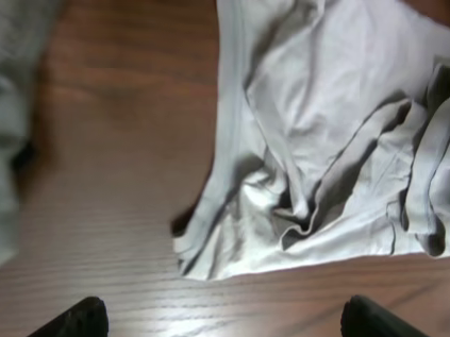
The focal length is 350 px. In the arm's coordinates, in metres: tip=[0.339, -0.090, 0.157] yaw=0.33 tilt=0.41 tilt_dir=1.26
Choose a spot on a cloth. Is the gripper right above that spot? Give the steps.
Cloth: at (370, 102)
Where the gripper would land: (166, 207)
Gap right in the image ≈ 0.164 m
Gap up in the image ≈ 0.083 m
Image right, in the arm's axes = (cos(yaw), sin(yaw)) = (cos(0.33), sin(0.33)) = (0.946, 0.324)
Image up, in the arm's axes = (-sin(yaw), cos(yaw)) = (-0.324, 0.946)
Move = gap right * image right + gap up * image up = 0.164 * (0.946, 0.324) + 0.083 * (-0.324, 0.946) = (0.128, 0.132) m
New position = tip + move = (0.339, -0.090) + (0.128, 0.132) = (0.467, 0.042) m
Length of the move = sqrt(0.128^2 + 0.132^2) = 0.184 m
Lined up (within 0.02 m)? 0.184 >= 0.02, so no
